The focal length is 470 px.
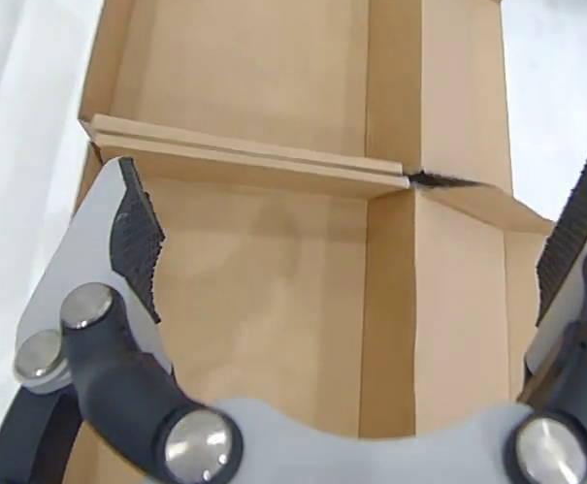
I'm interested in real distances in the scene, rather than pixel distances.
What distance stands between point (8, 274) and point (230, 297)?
0.135m

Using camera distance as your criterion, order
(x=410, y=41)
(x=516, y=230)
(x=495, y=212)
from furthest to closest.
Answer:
(x=516, y=230) → (x=495, y=212) → (x=410, y=41)

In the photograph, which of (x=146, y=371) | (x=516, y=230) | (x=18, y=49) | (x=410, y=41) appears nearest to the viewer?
(x=146, y=371)

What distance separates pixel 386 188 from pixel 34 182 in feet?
0.771

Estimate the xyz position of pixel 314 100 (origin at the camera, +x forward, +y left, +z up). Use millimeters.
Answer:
(390, -12, 119)

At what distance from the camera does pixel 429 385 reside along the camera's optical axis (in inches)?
13.58

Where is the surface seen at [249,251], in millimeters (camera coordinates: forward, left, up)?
(370, 35, -6)

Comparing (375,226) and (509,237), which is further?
(509,237)

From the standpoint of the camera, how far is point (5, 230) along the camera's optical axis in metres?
0.331

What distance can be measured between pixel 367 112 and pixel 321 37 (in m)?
0.080

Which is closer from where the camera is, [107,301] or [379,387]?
[107,301]

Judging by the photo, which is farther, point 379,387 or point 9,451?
point 379,387

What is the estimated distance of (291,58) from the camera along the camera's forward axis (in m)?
0.386

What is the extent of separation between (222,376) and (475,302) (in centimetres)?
21.7

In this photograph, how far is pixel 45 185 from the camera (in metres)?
0.337

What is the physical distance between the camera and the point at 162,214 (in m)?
0.354

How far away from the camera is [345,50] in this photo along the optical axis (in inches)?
15.80

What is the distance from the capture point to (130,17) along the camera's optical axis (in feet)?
1.148

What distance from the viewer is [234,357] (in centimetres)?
36.4

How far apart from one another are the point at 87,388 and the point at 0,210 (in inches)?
11.59

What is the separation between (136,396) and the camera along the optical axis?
80 millimetres

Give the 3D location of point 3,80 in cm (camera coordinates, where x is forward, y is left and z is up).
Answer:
(33.1, 19.5, 10.9)

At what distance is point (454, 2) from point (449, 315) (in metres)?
0.324
